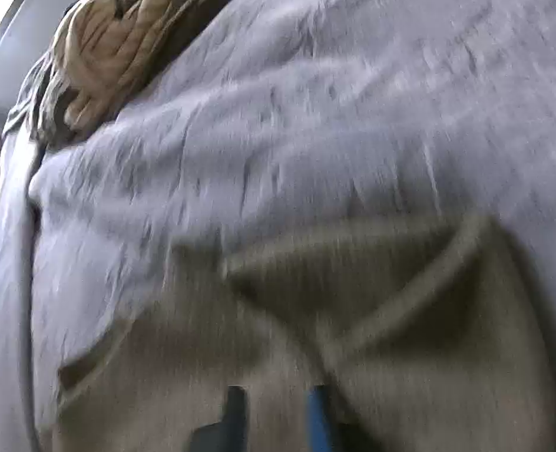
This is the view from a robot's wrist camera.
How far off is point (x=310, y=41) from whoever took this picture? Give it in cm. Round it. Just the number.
20
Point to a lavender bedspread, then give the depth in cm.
(x=490, y=98), 12 cm
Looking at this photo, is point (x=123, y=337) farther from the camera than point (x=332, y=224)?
Yes
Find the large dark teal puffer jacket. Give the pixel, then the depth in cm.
No large dark teal puffer jacket visible
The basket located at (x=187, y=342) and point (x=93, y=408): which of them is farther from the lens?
Not found
